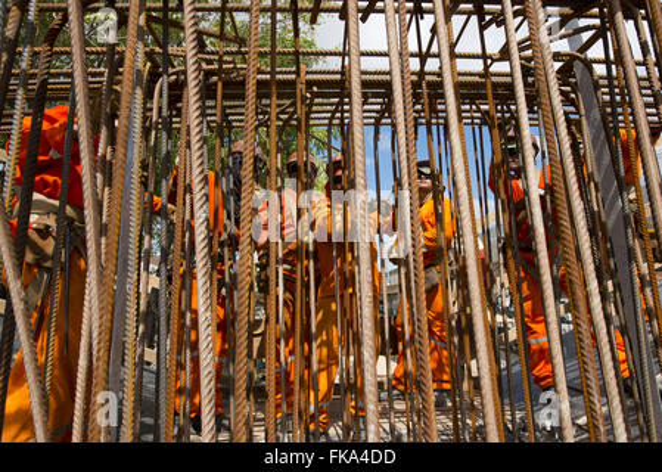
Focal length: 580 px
The construction worker at pixel (221, 297) is how far from the camera? Answer in a sentence.
The scene depth at the construction worker at pixel (221, 297) is 11.6 feet.
I need the actual distance from the orange trousers at pixel (196, 356) to the orange coverall at pixel (286, 294), not the on-screen one. Answer in a sentence.
The direct distance between the orange trousers at pixel (196, 356) and the orange coverall at pixel (286, 294) works out to 2.1 feet.
the spot at pixel (302, 223) further from lens than the orange trousers at pixel (196, 356)
No
Depth to the spot at pixel (656, 186), please. Answer in a sentence.
The camera is separated from the spot at pixel (656, 186) by 5.5 feet.
